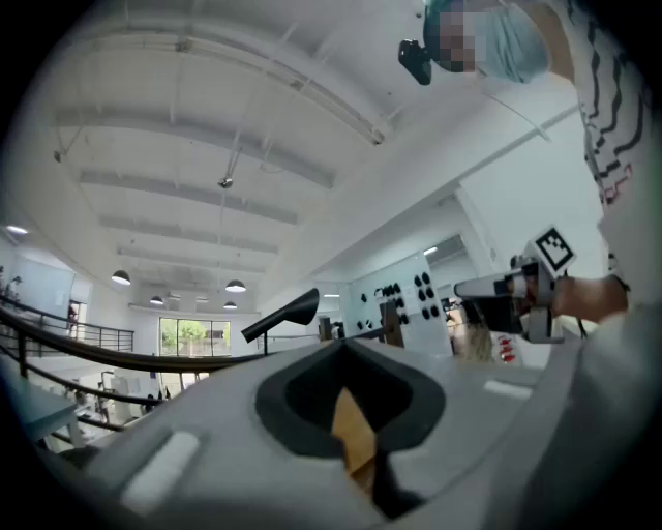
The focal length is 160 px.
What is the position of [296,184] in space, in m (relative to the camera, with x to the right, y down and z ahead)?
(-1.285, -2.384, 4.414)

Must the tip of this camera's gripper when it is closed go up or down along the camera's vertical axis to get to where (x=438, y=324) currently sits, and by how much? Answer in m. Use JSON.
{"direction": "down", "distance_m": 2.293}

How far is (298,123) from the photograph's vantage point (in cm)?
281.2

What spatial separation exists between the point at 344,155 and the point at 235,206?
12.323 feet

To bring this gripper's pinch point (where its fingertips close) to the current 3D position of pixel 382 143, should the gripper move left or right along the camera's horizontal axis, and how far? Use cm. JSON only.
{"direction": "right", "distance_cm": 115.5}

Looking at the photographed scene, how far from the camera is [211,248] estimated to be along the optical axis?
5.58 m

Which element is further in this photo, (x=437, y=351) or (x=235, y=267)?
(x=235, y=267)

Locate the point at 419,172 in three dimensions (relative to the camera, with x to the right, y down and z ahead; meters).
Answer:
(1.645, -1.835, 2.715)

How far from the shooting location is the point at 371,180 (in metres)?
3.62

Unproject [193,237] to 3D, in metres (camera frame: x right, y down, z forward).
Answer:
(-5.542, -0.960, 4.713)

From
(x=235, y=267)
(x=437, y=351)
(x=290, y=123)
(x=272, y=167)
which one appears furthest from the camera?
(x=235, y=267)

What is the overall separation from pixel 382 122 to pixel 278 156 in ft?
9.11

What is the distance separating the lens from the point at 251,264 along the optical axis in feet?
24.30

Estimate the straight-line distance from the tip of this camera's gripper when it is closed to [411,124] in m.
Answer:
4.73

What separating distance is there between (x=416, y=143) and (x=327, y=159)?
91.66 inches

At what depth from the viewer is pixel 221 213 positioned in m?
4.29

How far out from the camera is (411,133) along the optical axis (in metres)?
2.87

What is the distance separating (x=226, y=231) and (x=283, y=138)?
4161 millimetres

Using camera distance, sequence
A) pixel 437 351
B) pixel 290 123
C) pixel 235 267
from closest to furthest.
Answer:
pixel 290 123, pixel 437 351, pixel 235 267

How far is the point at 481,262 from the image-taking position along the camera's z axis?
4142mm

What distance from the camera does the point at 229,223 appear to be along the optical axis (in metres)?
4.98

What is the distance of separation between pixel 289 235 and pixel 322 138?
4.11 m

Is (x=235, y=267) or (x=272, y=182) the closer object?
(x=272, y=182)

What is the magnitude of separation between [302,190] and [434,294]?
6.06 m

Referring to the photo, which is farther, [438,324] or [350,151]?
[438,324]

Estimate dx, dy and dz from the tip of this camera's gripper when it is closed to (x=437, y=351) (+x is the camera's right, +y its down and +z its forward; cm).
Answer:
(370.2, 330.1, 474.2)

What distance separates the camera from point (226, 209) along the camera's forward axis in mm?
4442
